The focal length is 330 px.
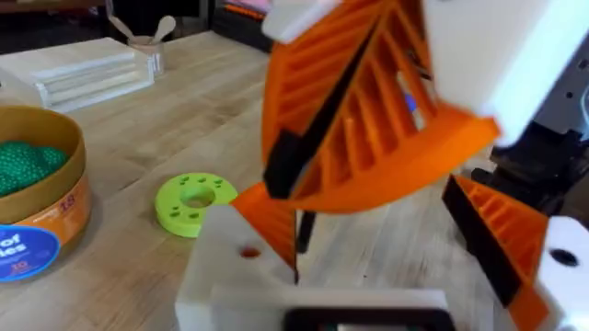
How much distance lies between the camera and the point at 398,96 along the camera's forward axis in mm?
105

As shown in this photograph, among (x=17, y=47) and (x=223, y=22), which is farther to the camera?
(x=17, y=47)

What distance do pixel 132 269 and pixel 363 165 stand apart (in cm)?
27.9

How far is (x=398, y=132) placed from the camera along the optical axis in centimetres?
10.1

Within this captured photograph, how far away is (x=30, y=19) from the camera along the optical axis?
107.79 inches

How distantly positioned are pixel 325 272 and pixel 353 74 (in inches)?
10.17

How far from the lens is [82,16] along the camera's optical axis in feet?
9.315

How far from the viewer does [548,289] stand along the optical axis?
0.082m

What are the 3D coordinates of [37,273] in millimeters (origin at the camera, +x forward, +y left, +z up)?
(290, 221, -91)

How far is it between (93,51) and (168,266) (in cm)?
42.4

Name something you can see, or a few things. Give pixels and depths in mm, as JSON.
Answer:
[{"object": "tan bucket", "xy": [38, 202], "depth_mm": 245}, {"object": "yellow-green disc", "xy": [192, 202], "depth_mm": 382}, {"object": "white block", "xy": [498, 55], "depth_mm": 82}]

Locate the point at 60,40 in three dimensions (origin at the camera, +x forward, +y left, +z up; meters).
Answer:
(2.516, 1.741, 0.963)

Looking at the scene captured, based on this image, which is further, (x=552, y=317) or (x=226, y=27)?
(x=226, y=27)

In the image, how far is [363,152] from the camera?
0.109 m

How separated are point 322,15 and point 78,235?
0.300 metres

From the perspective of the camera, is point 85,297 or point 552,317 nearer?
point 552,317

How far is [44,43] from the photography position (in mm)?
2436

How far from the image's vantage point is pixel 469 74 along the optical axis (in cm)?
8.6
